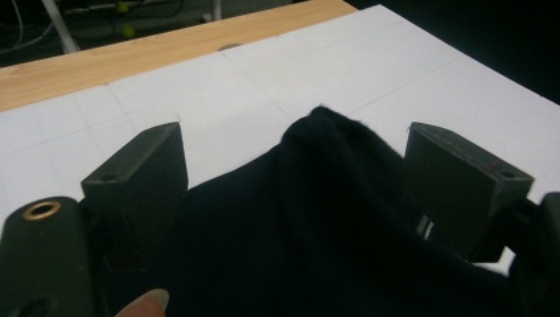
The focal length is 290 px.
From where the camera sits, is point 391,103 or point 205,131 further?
point 391,103

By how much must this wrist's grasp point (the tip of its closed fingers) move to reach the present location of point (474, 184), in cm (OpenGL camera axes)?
(4.5, -1.1, 3.5)

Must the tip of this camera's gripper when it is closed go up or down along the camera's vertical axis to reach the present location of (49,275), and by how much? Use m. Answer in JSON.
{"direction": "down", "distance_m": 0.024}

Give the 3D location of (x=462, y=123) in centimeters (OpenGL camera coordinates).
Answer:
(18.8, 3.6, -29.3)

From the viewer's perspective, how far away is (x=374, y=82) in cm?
32.0

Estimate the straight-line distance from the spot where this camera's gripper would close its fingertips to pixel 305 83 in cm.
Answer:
21.0

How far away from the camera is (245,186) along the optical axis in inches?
7.54

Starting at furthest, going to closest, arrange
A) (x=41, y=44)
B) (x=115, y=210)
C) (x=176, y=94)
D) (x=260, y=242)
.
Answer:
(x=41, y=44)
(x=176, y=94)
(x=260, y=242)
(x=115, y=210)

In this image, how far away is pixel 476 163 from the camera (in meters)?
0.07

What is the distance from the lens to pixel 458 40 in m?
0.46

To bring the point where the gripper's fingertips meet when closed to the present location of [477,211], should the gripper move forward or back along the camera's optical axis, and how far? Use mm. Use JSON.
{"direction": "back", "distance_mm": 35}

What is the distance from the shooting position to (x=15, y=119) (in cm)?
22.8

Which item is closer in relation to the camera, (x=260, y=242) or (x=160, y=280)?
(x=160, y=280)

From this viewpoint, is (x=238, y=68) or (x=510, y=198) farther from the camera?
(x=238, y=68)

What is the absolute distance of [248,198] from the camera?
0.617 ft

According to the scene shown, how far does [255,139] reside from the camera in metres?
0.24

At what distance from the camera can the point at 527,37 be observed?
1.350 feet

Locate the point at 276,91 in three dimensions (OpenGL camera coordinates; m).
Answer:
(-0.004, 0.067, -0.288)

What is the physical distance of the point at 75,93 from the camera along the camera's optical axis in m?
0.25

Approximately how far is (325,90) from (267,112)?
0.242 feet

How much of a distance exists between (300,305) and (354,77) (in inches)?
9.97

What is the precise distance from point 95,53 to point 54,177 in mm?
189

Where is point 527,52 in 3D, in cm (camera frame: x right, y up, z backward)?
(35.6, 15.4, -41.0)

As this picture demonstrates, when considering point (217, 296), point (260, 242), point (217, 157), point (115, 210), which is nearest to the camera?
point (115, 210)

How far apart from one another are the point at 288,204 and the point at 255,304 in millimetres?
64

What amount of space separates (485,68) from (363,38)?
162 mm

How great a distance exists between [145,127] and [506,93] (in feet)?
1.31
